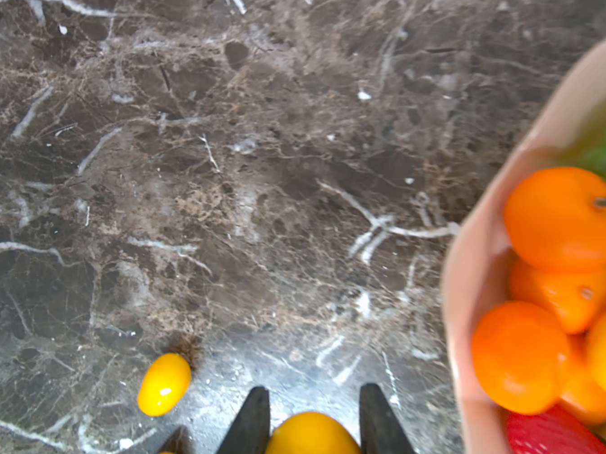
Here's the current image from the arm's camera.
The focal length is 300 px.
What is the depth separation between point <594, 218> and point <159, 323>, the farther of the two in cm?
9.8
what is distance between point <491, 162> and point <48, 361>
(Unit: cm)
31.8
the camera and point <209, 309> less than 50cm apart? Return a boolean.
true
